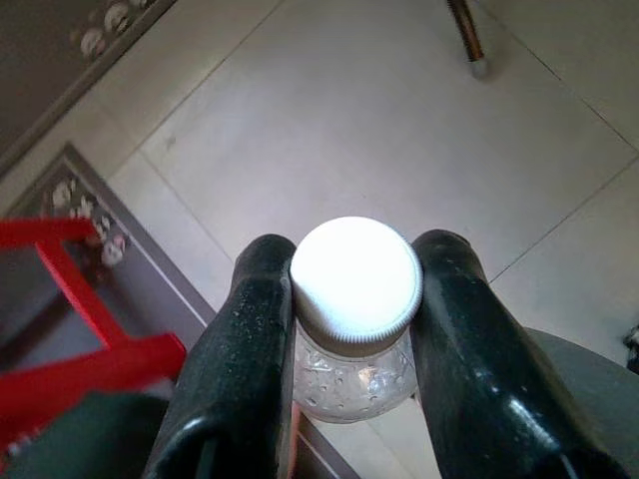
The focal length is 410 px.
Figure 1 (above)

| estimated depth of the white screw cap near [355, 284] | 8 cm |
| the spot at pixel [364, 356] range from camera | 8 cm |
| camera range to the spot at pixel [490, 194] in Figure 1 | 65 cm |
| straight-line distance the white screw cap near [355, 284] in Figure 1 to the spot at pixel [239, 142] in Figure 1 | 69 cm |
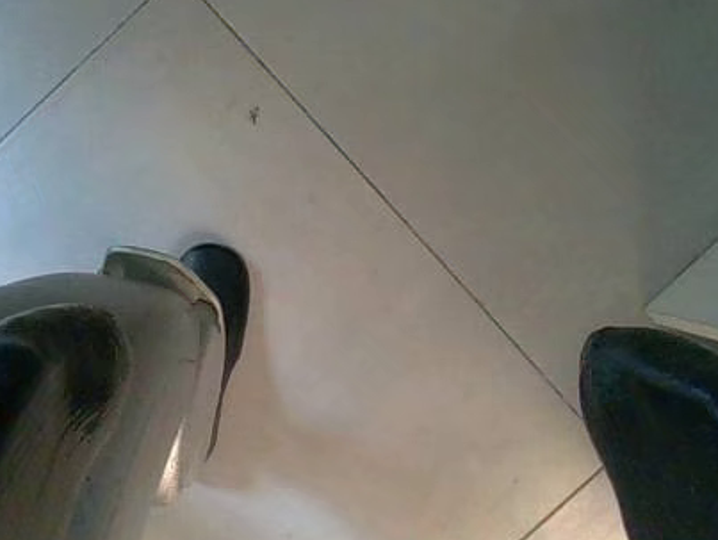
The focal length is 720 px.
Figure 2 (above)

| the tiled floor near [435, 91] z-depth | 64 cm |
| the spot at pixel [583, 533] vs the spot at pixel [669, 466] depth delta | 63 cm |
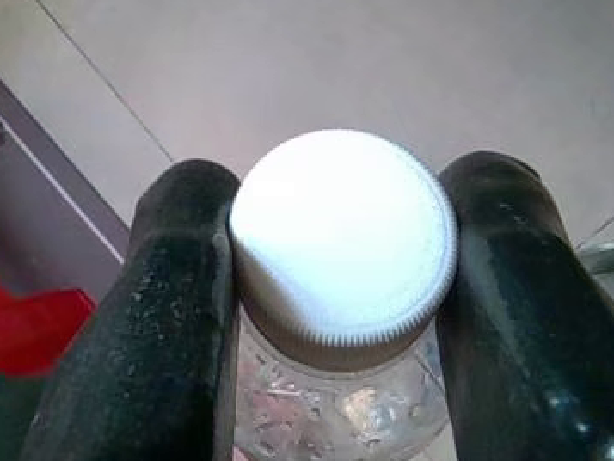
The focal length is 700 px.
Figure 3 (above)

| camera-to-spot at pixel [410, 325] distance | 8 cm |
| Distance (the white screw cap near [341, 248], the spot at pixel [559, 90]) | 62 cm |
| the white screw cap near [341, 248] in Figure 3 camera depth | 8 cm |
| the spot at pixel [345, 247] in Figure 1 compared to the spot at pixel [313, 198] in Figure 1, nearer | The spot at pixel [345, 247] in Figure 1 |
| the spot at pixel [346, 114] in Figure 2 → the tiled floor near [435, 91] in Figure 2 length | 8 cm |
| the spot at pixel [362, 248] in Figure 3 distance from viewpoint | 8 cm |
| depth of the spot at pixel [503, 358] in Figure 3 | 7 cm |
